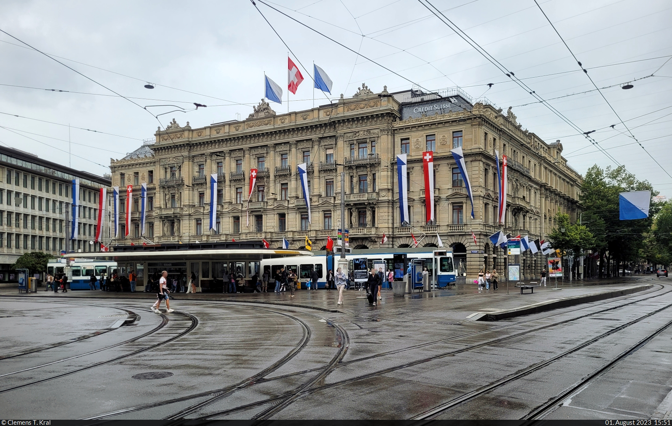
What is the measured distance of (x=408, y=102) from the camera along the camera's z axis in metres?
63.3

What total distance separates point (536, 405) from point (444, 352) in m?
4.30

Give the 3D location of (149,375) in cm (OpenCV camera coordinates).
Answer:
(-310, 271, 926)

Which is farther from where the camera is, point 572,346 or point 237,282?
point 237,282

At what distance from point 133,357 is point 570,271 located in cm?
6032

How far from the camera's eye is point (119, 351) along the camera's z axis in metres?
12.0

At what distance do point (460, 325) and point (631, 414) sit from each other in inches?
392

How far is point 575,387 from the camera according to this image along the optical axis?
8.27 metres

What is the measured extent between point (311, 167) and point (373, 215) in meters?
9.56

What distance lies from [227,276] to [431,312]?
23.3m

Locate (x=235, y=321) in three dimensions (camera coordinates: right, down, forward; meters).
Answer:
(-3.33, 3.62, 18.50)

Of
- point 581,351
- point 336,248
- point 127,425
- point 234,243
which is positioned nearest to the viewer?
point 127,425

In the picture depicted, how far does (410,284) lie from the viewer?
35.4m

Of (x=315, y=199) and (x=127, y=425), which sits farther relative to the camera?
(x=315, y=199)

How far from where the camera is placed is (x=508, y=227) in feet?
210

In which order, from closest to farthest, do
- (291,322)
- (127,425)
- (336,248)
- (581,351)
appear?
1. (127,425)
2. (581,351)
3. (291,322)
4. (336,248)

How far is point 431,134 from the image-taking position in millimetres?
58375

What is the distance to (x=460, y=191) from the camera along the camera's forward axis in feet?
185

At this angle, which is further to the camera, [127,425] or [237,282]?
[237,282]

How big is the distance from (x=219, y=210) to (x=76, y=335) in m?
54.9

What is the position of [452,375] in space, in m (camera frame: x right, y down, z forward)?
(1.93, 2.68, 9.16)

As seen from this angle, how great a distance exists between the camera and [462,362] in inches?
408

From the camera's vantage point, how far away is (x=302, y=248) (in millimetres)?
62812
